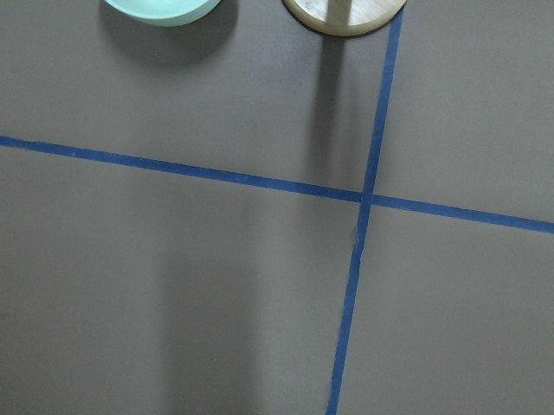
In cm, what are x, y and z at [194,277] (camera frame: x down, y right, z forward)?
(7.0, -8.1, 38.9)

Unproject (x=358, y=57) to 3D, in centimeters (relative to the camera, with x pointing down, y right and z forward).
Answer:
(-14.2, 7.7, 38.2)

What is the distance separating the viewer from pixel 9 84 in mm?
393

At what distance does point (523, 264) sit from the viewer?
1.242ft

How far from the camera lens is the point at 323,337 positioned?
38.5 cm

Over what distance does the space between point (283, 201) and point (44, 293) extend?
0.827ft

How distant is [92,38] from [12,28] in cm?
8.2

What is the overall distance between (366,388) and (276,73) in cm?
31.5

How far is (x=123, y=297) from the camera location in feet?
1.283

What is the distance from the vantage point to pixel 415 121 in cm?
38.1

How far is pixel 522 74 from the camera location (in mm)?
377

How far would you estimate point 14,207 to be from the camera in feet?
1.292

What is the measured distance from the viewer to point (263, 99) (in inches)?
15.17

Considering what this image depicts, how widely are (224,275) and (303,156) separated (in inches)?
5.44

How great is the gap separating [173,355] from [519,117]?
403mm

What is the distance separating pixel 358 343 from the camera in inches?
15.12

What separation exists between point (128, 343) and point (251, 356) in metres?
0.121

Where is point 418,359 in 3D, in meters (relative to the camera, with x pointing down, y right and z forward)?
(0.146, 0.134, 0.382)
